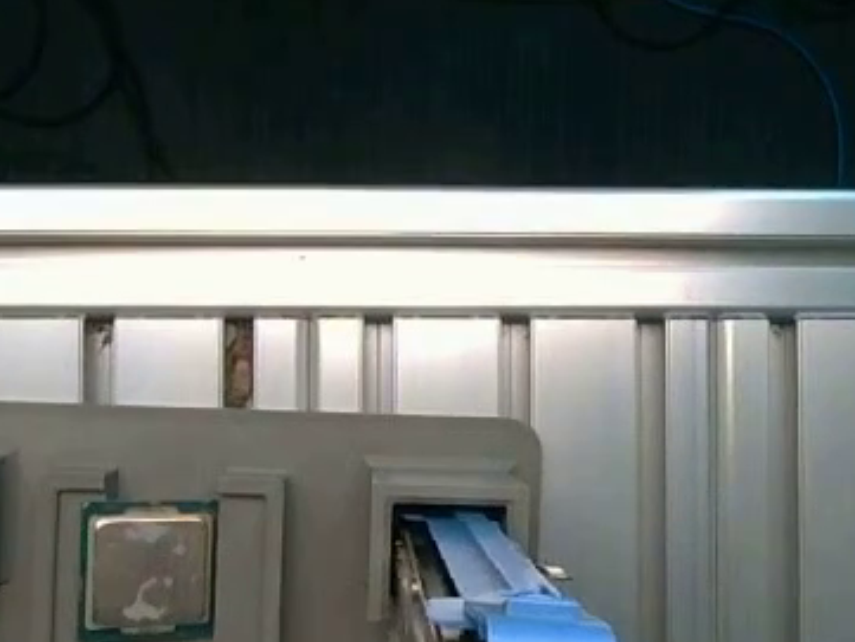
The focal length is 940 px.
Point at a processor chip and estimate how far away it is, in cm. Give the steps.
Location: (148, 550)
Edge pixels: (146, 503), (146, 638)
Size in pixels = 638 - 503 = 135 px
Real size ~ 3.6 cm
Depth = focal length * real size / size in pixels = 940 * 3.6 / 135 = 25.1 cm
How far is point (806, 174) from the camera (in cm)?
110.2
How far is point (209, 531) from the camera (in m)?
0.25
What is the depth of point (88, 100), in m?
1.07
